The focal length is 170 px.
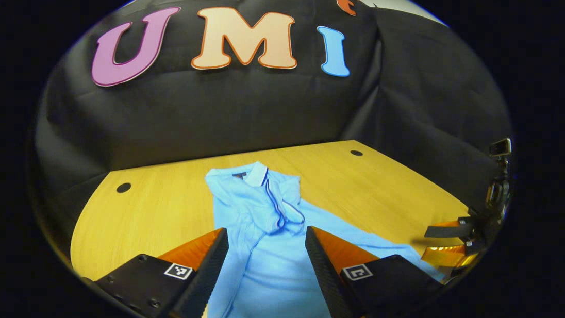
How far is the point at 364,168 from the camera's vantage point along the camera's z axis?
0.51m

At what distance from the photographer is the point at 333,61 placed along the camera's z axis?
52.5 centimetres

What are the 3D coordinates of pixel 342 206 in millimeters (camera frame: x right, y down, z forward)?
(136, 120, 342)

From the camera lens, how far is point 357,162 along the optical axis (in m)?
0.56

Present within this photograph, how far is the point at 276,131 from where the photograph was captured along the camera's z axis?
58.5 centimetres

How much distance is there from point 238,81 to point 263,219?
17.21 inches

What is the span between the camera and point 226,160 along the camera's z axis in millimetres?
524

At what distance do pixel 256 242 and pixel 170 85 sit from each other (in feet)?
1.65

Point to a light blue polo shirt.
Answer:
(265, 253)

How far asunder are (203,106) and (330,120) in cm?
48.8

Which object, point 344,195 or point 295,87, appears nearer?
point 344,195

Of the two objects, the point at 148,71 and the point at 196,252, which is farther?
the point at 148,71

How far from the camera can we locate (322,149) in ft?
2.10

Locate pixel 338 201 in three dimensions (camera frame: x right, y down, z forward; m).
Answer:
(0.133, 0.112, 0.357)

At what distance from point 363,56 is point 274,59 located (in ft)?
1.50

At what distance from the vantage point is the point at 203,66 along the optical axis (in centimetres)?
36.7

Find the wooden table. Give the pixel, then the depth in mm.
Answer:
(162, 211), 268 mm

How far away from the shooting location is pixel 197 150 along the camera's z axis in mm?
497

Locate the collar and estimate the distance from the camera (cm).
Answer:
(256, 175), 41.9 cm

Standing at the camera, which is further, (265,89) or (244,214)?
(265,89)
